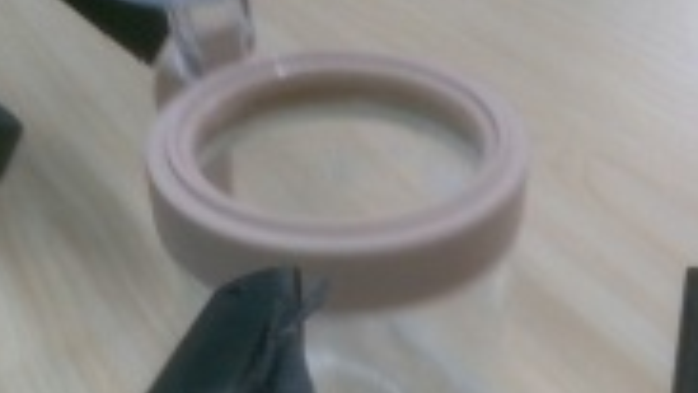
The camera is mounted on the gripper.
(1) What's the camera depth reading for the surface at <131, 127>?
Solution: About 0.364 m
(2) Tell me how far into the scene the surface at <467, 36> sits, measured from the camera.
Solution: About 0.440 m
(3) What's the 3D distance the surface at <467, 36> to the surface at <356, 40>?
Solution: About 0.058 m
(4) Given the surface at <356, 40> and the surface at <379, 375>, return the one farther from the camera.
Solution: The surface at <356, 40>
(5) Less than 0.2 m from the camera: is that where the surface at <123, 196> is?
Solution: No
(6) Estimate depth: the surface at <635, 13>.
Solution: About 0.467 m
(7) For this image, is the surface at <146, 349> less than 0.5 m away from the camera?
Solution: Yes
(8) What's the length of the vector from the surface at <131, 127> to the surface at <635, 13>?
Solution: About 0.283 m
